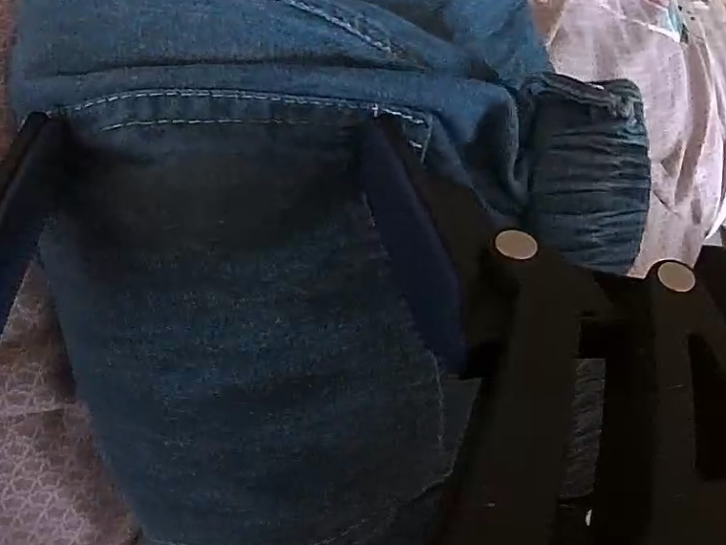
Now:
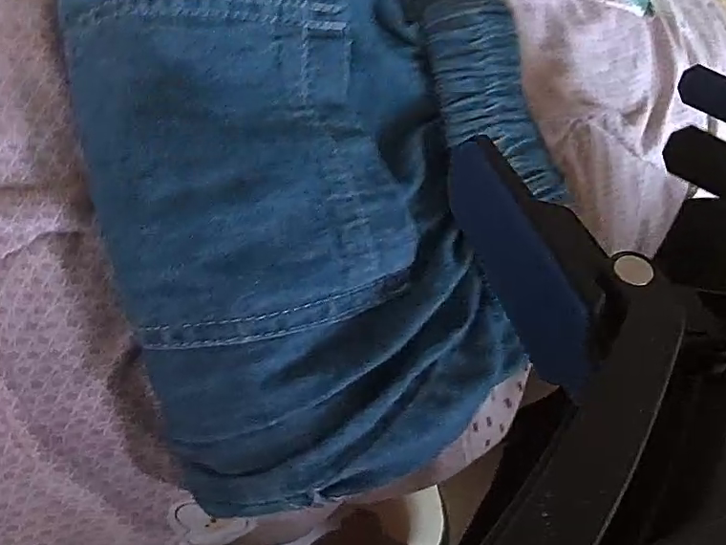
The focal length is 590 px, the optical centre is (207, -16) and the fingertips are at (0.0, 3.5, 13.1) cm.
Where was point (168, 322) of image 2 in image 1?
[198, 542]
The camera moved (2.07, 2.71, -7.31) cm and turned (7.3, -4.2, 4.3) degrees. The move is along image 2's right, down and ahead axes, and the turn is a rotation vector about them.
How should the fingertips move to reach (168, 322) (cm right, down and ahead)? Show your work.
Match in image 1: (198, 542)
Lens distortion: too large to triangulate
Depth ≈ 12.9 cm
Right of the camera ≈ -1.0 cm
Down from the camera ≈ 8.4 cm
Offset = (right, down, depth) − fingertips = (-1.0, 8.4, 12.9) − (0.0, 3.5, 13.1) = (-1.0, 4.9, -0.2) cm
Between the fingers? no
